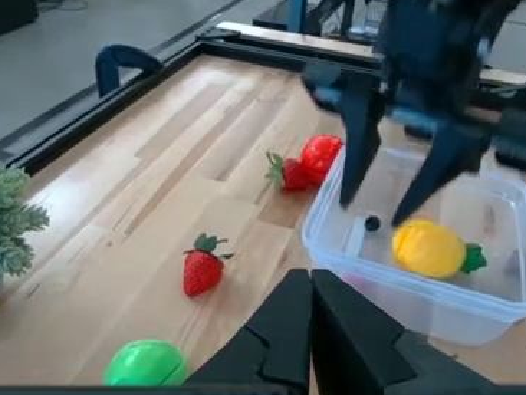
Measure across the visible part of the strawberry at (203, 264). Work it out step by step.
Actual span ≈ 5.3 cm
Edge pixels: (189, 294), (216, 237)
Apparent span = √((216 - 189)² + (294 - 237)²) = 63 px
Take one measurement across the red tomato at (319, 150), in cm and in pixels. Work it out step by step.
Actual span ≈ 5.1 cm
Edge pixels: (307, 176), (328, 135)
Apparent span = √((328 - 307)² + (176 - 135)²) = 46 px
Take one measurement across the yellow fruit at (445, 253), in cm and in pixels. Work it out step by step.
Actual span ≈ 7.6 cm
Edge pixels: (395, 237), (482, 266)
Apparent span = √((482 - 395)² + (266 - 237)²) = 92 px
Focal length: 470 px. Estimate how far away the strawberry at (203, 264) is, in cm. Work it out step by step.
Depth = focal length × actual span / apparent span = 470 × 5.3 / 63 = 39.5 cm
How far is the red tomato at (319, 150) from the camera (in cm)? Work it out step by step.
Depth = focal length × actual span / apparent span = 470 × 5.1 / 46 = 52.1 cm
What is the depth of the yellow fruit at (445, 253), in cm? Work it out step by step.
Depth = focal length × actual span / apparent span = 470 × 7.6 / 92 = 38.8 cm
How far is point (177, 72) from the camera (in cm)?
71.8
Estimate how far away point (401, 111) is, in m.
0.347
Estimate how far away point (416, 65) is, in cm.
32.0
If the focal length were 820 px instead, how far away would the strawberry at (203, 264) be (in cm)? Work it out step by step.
Depth = focal length × actual span / apparent span = 820 × 5.3 / 63 = 69.0 cm
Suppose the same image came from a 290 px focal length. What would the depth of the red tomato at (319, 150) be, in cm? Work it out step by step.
Depth = focal length × actual span / apparent span = 290 × 5.1 / 46 = 32.2 cm
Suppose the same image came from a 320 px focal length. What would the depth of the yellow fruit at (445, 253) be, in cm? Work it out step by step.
Depth = focal length × actual span / apparent span = 320 × 7.6 / 92 = 26.4 cm
